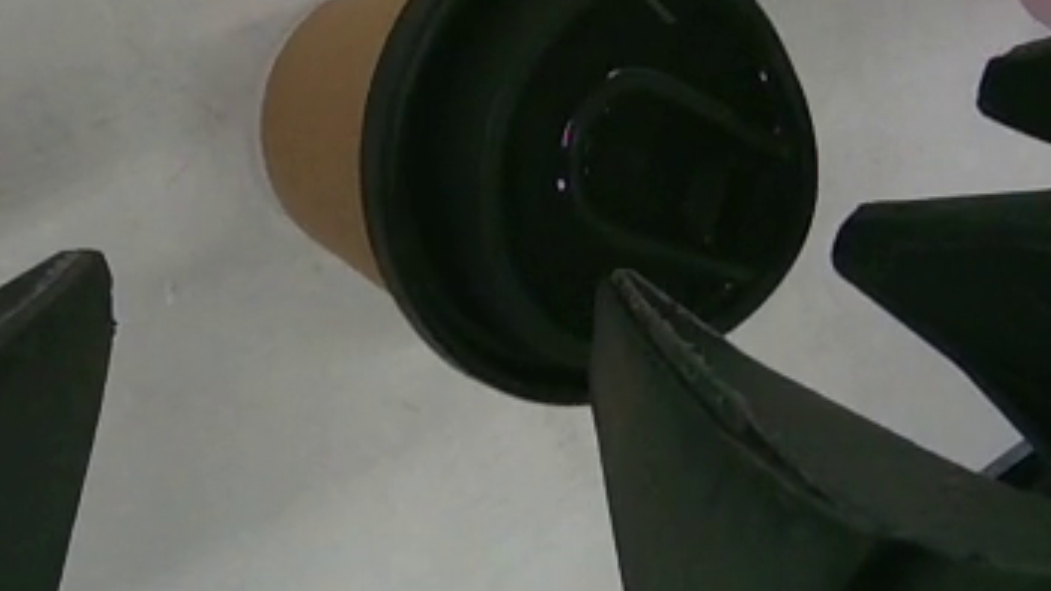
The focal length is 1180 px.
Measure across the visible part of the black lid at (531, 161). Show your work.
Actual size ≈ 7.9 cm
Endpoints: (375, 238), (777, 41)
Size in the image = sqrt((777 - 375)^2 + (238 - 41)^2) = 448 px
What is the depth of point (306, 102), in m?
0.244
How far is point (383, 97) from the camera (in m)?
0.189
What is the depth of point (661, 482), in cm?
11.0
